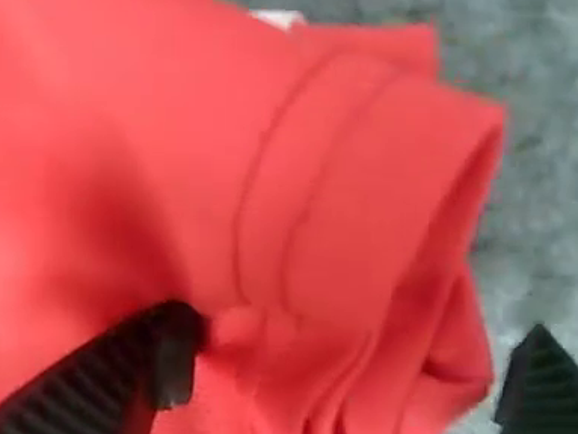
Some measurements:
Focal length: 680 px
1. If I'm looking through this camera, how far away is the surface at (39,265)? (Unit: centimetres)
12.3 centimetres
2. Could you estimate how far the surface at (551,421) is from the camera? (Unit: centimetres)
10.0 centimetres
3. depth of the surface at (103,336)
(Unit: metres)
0.115 metres
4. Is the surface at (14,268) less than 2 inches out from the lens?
no
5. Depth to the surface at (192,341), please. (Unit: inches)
4.8 inches
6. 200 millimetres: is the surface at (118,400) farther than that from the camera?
no
